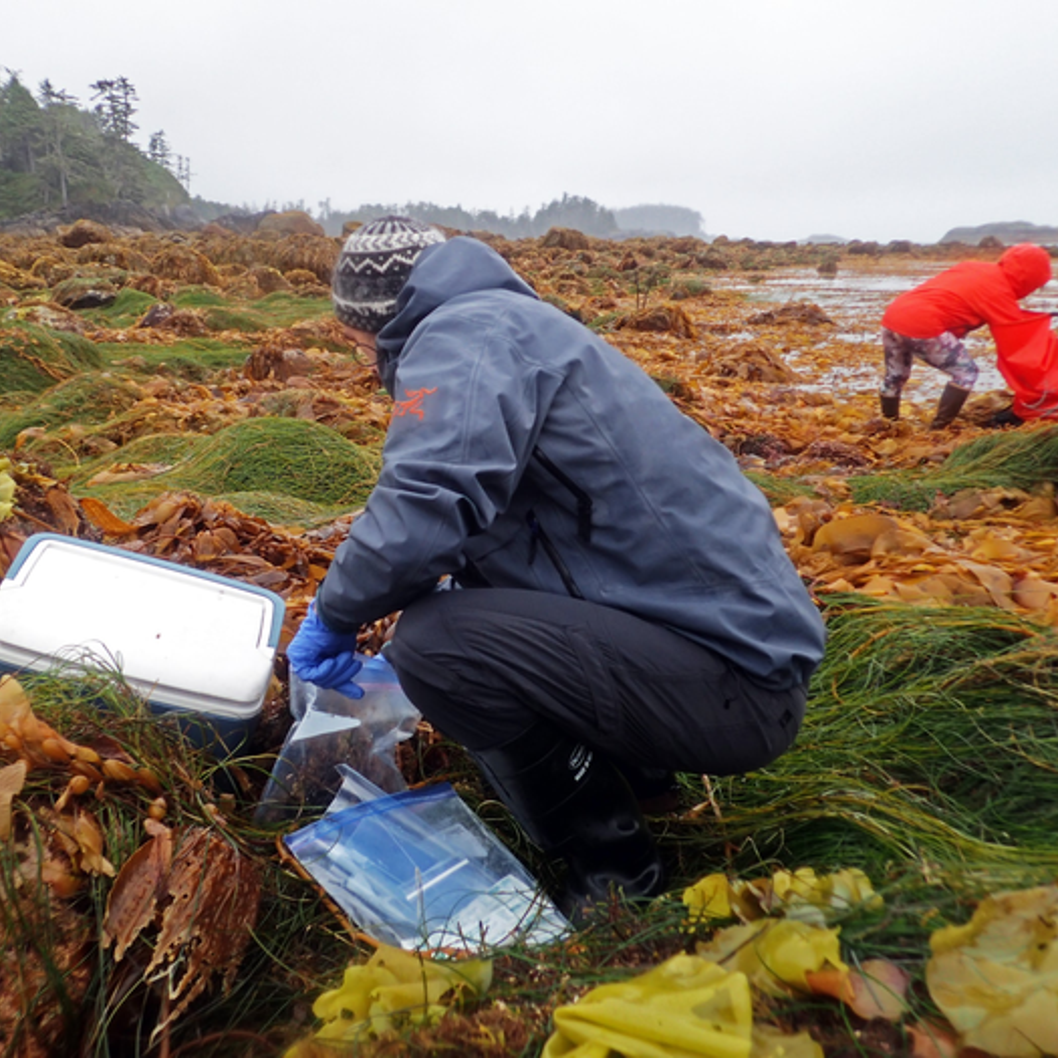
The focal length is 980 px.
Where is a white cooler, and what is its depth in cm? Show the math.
Pixel: (138, 633)
Edge pixels: (1, 589), (271, 670)
Apparent size = √((271 - 1)² + (670 - 589)²) = 282 px
Actual size ≈ 39.4 cm
Depth = focal length · actual size / apparent size = 980 · 39.4 / 282 = 136.9 cm
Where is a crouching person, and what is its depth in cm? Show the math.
Pixel: (555, 563)
Edge pixels: (379, 224), (664, 883)
Apparent size = √((664 - 379)² + (883 - 224)²) = 718 px
Actual size ≈ 88.6 cm
Depth = focal length · actual size / apparent size = 980 · 88.6 / 718 = 120.9 cm
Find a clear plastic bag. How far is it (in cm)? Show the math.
Pixel: (424, 873)
Edge pixels: (305, 827), (565, 934)
Apparent size = √((565 - 305)² + (934 - 827)²) = 281 px
Actual size ≈ 36.6 cm
Depth = focal length · actual size / apparent size = 980 · 36.6 / 281 = 127.6 cm
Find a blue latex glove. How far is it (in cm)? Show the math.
Pixel: (325, 655)
Edge pixels: (299, 625), (357, 696)
Apparent size = √((357 - 299)² + (696 - 625)²) = 92 px
Actual size ≈ 12.6 cm
Depth = focal length · actual size / apparent size = 980 · 12.6 / 92 = 134.2 cm
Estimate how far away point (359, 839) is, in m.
1.303
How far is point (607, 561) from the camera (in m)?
1.238
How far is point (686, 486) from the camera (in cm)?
119.4
